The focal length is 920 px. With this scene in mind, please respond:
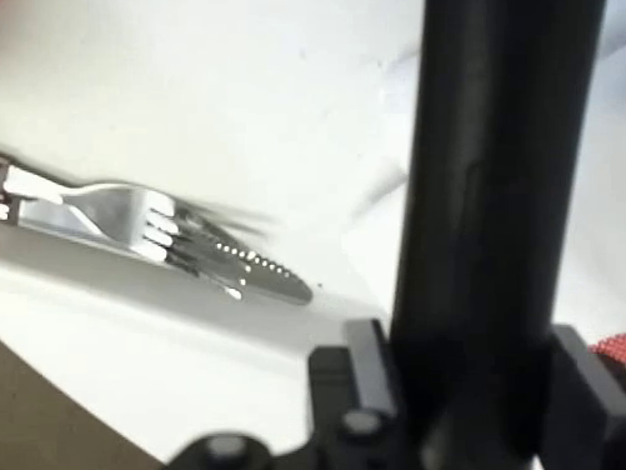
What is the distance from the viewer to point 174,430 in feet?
1.360

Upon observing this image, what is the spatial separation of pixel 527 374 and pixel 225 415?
10.27 inches

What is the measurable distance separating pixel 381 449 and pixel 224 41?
0.194 m

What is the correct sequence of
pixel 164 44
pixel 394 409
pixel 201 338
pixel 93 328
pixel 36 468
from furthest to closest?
pixel 36 468 > pixel 93 328 > pixel 201 338 > pixel 164 44 > pixel 394 409

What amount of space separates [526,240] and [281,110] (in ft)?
0.540

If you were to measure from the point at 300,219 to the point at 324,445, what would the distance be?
208 millimetres

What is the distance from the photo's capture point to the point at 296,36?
28.5cm

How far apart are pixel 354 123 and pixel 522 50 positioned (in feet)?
0.528

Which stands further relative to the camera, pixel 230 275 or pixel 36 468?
pixel 36 468

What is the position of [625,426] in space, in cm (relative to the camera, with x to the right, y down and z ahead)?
(4.5, 2.8, 13.3)

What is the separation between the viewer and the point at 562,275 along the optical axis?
0.869 feet

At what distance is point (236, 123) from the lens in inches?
12.11

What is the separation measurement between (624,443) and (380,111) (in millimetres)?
181

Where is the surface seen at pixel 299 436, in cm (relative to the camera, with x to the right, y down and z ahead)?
(-0.6, 8.9, 39.9)

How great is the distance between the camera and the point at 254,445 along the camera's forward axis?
119 mm

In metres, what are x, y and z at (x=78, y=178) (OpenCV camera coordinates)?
(-0.086, -0.021, 0.333)

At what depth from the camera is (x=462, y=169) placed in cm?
14.7

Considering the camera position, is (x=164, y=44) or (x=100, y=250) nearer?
(x=164, y=44)

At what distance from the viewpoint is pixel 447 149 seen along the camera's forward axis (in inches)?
5.81

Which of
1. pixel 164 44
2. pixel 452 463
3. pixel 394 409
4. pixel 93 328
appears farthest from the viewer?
pixel 93 328

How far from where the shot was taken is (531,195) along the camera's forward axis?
0.148m

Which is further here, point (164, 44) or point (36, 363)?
point (36, 363)

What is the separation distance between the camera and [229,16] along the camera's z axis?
0.285 metres
